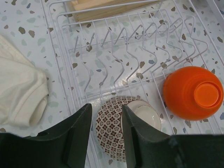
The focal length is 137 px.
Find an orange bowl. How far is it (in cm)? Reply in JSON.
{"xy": [193, 92], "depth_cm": 23.3}
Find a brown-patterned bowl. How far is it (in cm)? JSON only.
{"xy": [112, 130], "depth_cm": 19.6}
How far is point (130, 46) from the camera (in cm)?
34.1
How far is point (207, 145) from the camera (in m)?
0.032
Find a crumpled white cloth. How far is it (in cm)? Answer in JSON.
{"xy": [21, 89], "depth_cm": 24.4}
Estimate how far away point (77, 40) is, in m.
0.321
